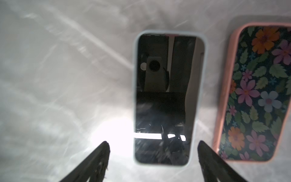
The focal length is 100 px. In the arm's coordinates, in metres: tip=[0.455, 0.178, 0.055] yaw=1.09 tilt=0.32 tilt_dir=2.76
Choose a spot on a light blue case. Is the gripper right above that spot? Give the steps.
Light blue case: pixel (163, 97)
Spot straight below the gripper: (151, 125)
Offset right in the picture ~ 0.015 m
Offset up in the picture ~ 0.035 m
Picture right, in the arm's axes = (cos(yaw), sin(yaw)) = (cos(1.09), sin(1.09)) = (0.462, 0.887)
Picture up, in the arm's axes = (-sin(yaw), cos(yaw)) = (-0.887, 0.462)
Move = offset right * picture right + offset up * picture up = 0.015 * (0.462, 0.887) + 0.035 * (-0.887, 0.462) = (-0.024, 0.029) m
Target = tip + move = (0.455, 0.178) + (-0.024, 0.029) = (0.431, 0.207) m
Length of the move = sqrt((-0.024)**2 + 0.029**2) = 0.038 m
Lined up (within 0.02 m)? 0.038 >= 0.02, so no
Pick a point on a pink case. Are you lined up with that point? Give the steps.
Pink case: pixel (258, 94)
Spot straight below the gripper: (151, 125)
Offset right in the picture ~ 0.121 m
Offset up in the picture ~ 0.039 m
Picture right, in the arm's axes = (cos(yaw), sin(yaw)) = (cos(1.09), sin(1.09)) = (0.462, 0.887)
Picture up, in the arm's axes = (-sin(yaw), cos(yaw)) = (-0.887, 0.462)
Move = offset right * picture right + offset up * picture up = 0.121 * (0.462, 0.887) + 0.039 * (-0.887, 0.462) = (0.021, 0.125) m
Target = tip + move = (0.455, 0.178) + (0.021, 0.125) = (0.476, 0.303) m
Length of the move = sqrt(0.021**2 + 0.125**2) = 0.127 m
Lined up (within 0.02 m)? 0.127 >= 0.02, so no
